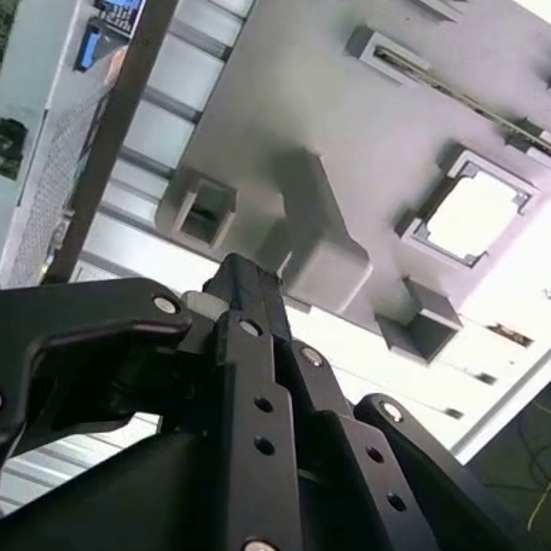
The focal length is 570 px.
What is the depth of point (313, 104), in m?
0.328
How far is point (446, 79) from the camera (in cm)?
31.7
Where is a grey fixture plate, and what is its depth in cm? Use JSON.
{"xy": [291, 90], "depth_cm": 32.5}
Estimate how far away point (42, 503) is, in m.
0.068
